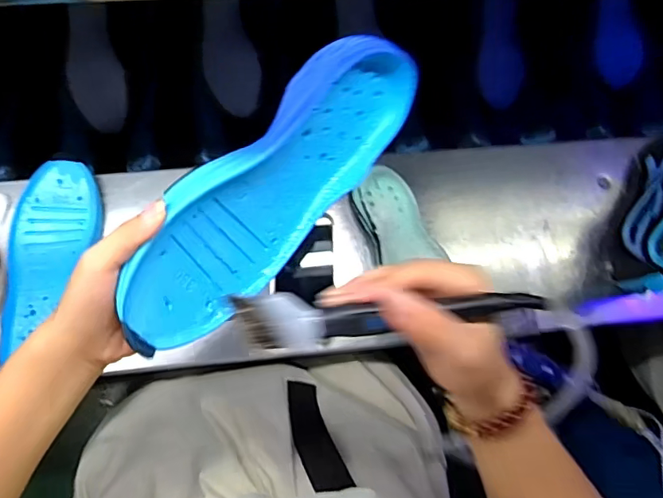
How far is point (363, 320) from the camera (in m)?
0.272
